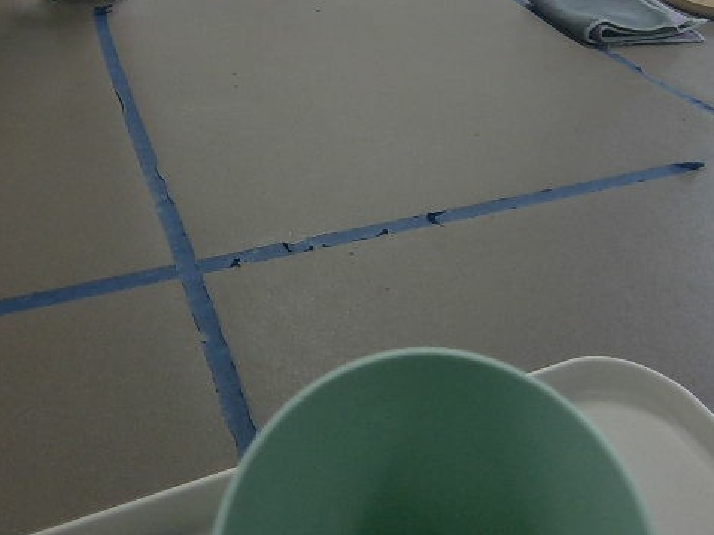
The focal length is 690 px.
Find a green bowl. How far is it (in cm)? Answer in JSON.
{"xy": [410, 470], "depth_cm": 19.2}
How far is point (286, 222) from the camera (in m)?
0.35
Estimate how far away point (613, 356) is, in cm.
29.3
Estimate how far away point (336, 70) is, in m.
0.52
